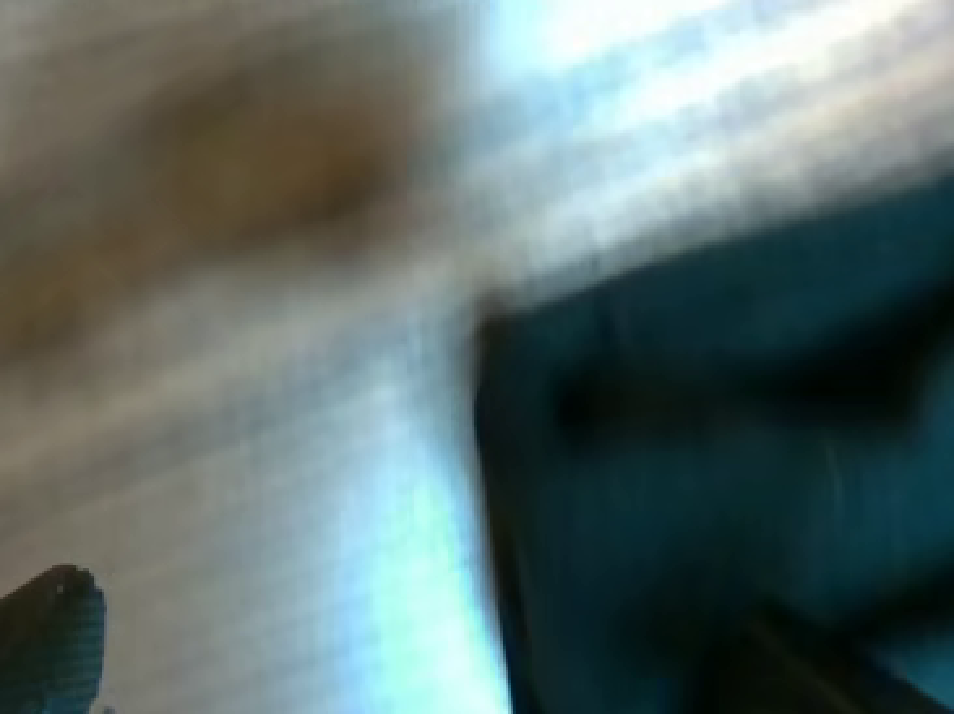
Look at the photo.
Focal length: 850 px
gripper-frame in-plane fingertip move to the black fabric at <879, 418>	2.7 inches right and 0.2 inches up
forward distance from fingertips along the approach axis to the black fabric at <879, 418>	1.2 inches
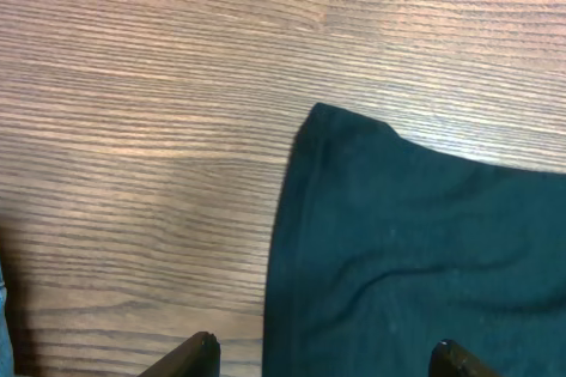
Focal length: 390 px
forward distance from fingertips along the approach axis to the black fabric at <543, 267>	4.9 inches
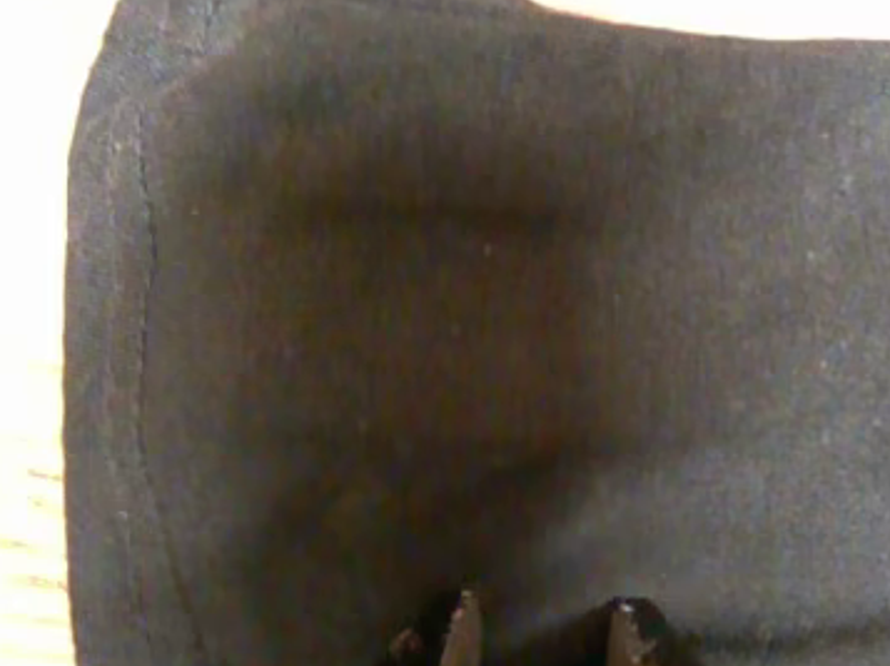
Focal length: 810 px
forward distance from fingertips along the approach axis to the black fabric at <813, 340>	0.9 inches
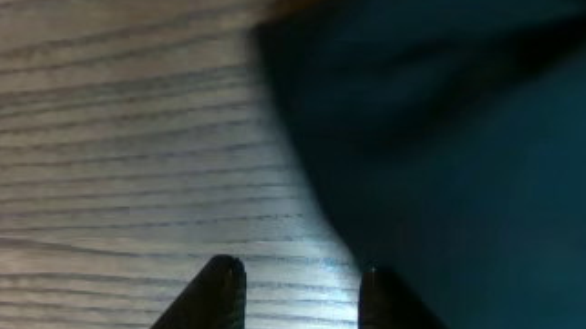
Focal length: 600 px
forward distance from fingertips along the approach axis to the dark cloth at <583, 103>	2.7 inches
